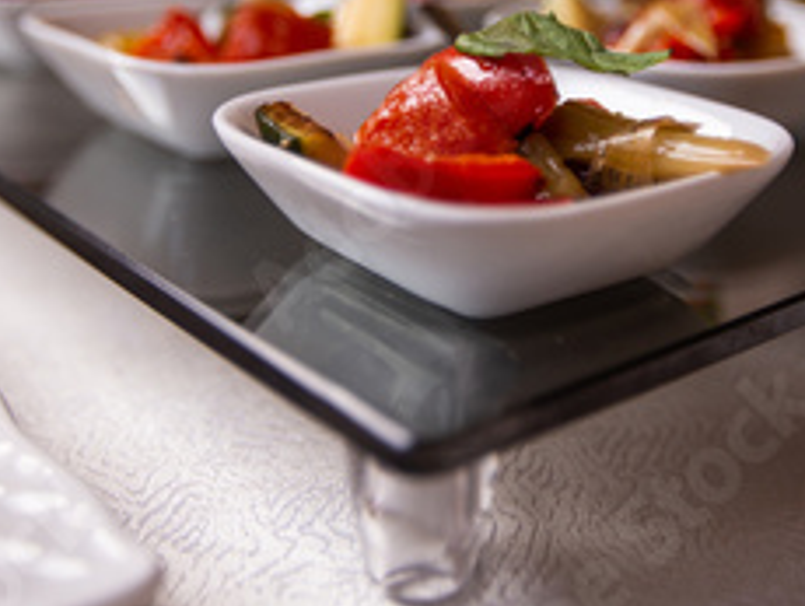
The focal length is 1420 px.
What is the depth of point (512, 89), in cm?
28.0
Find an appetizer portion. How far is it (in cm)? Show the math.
Location: (509, 127)
Edges: (257, 124), (768, 155)
Apparent size = √((768 - 257)² + (155 - 124)²) = 512 px
Actual size ≈ 10.1 cm
Distance from the camera = focal length · actual size / apparent size = 1420 · 10.1 / 512 = 28.0 cm
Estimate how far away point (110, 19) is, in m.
0.41
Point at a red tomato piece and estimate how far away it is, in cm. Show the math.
Location: (463, 106)
Edges: (358, 131), (554, 85)
Apparent size = √((554 - 358)² + (131 - 85)²) = 201 px
Actual size ≈ 4.0 cm
Distance from the camera = focal length · actual size / apparent size = 1420 · 4.0 / 201 = 28.3 cm
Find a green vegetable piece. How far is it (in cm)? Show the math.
Location: (551, 43)
Edges: (460, 36), (663, 57)
Apparent size = √((663 - 460)² + (57 - 36)²) = 204 px
Actual size ≈ 4.0 cm
Distance from the camera = focal length · actual size / apparent size = 1420 · 4.0 / 204 = 27.8 cm
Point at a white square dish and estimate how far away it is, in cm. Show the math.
Location: (488, 229)
Edges: (236, 159), (740, 208)
Apparent size = √((740 - 236)² + (208 - 159)²) = 506 px
Actual size ≈ 9.2 cm
Distance from the camera = focal length · actual size / apparent size = 1420 · 9.2 / 506 = 25.8 cm
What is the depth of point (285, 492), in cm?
29.3
